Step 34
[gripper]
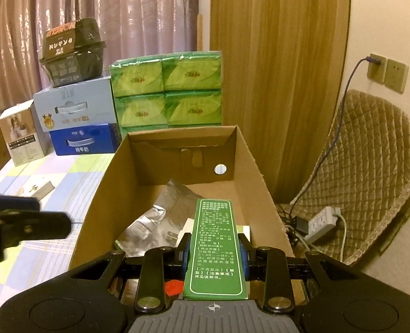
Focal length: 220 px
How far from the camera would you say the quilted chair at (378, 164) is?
482 mm
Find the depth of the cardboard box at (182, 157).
442 mm
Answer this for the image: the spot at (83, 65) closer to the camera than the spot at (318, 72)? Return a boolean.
true
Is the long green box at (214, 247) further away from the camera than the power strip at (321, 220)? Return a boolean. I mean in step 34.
false
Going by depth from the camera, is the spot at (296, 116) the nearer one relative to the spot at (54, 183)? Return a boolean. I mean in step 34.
false
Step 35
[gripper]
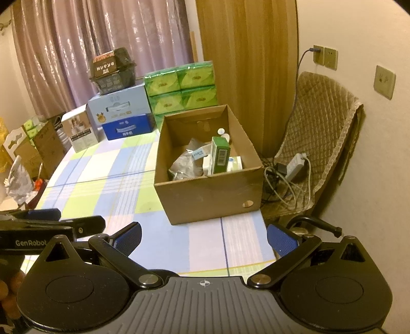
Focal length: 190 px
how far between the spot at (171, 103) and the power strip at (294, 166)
623 mm
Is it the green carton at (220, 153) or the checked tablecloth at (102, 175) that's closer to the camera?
the green carton
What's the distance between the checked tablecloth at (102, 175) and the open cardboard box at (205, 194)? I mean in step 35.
451 mm
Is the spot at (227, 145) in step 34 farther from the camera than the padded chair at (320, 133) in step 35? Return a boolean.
false
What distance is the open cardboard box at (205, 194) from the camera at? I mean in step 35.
386 mm
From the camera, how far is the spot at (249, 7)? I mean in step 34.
566 mm
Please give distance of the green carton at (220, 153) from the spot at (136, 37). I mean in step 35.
1585 mm
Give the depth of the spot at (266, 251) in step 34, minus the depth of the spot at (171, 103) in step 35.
-617 mm
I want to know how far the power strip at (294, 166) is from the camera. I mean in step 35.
849 mm
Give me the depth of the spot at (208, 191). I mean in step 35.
379 mm
